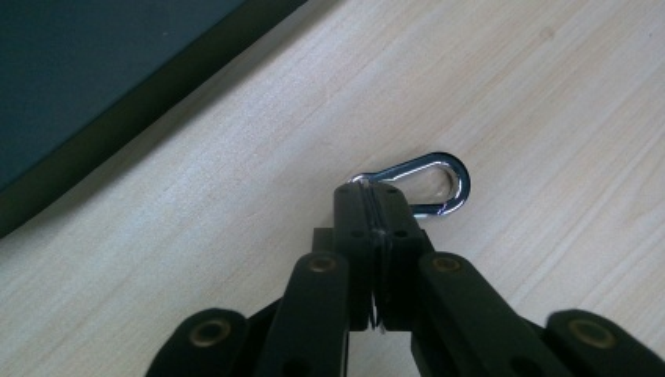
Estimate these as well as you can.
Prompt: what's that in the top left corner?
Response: It's part of a dark, straight-edged object with a flat top, but too little of it shows to say what it is.

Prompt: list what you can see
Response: black gripper, metal carabiner-like loop, dark flat-topped object, pale wood-grain surface

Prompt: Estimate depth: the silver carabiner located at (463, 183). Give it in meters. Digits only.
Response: 0.131

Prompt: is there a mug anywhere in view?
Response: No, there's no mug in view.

